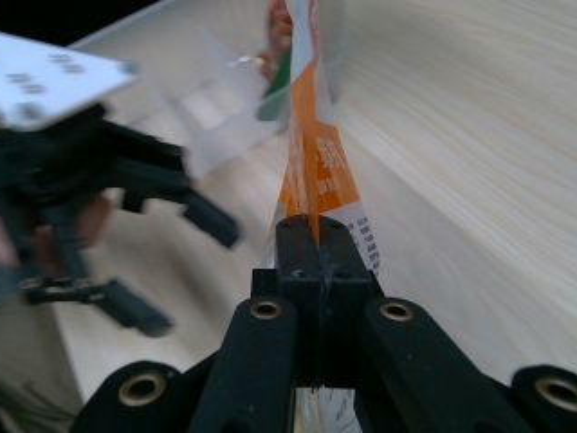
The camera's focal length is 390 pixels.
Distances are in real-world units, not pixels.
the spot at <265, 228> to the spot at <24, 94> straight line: 196 mm.
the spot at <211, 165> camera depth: 352 mm.
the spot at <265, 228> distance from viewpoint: 320 mm.
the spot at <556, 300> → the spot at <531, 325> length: 26 mm.
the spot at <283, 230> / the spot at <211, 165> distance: 263 mm.
